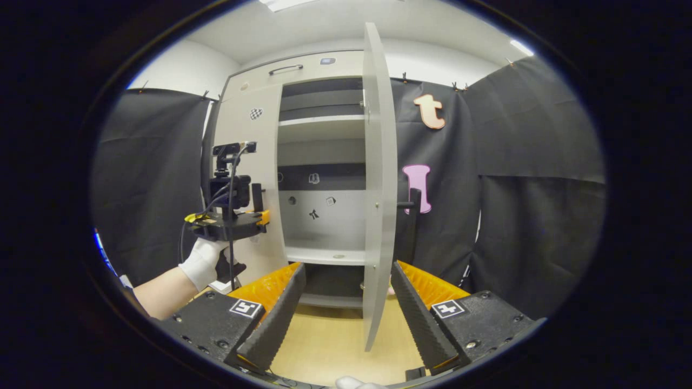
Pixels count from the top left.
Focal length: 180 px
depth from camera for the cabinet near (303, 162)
73.8 centimeters
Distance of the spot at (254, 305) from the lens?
7.2 centimeters
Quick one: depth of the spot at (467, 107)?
66.1 centimeters
